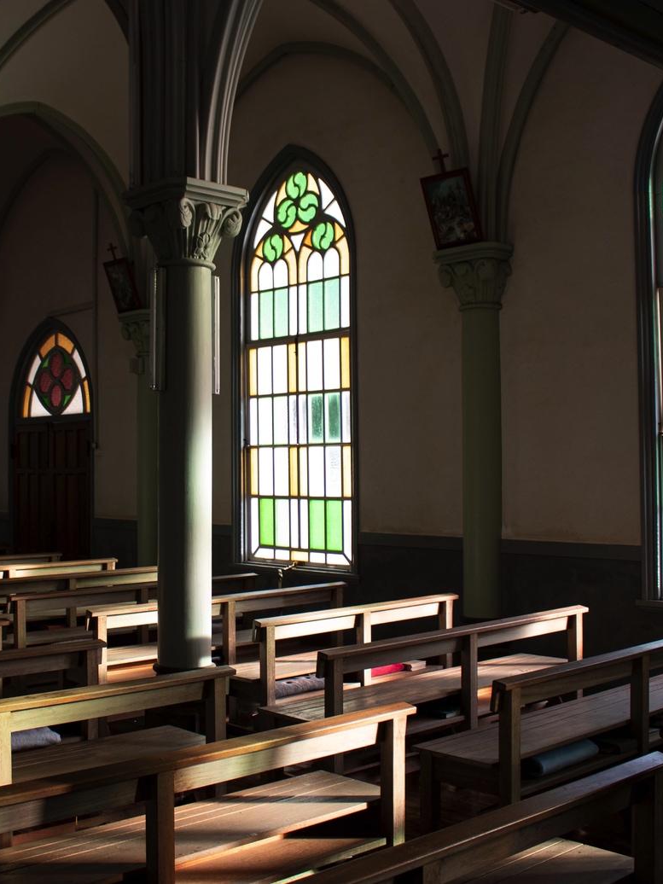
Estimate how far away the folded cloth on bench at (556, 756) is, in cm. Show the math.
Edges: (521, 772), (598, 746)
Physical size ~ 34.5 cm
Apparent size = sqrt((598 - 521)**2 + (772 - 746)**2) = 81 px
Focal length ~ 1000 px
Depth = focal length * physical size / apparent size = 1000 * 34.5 / 81 = 425.9 cm
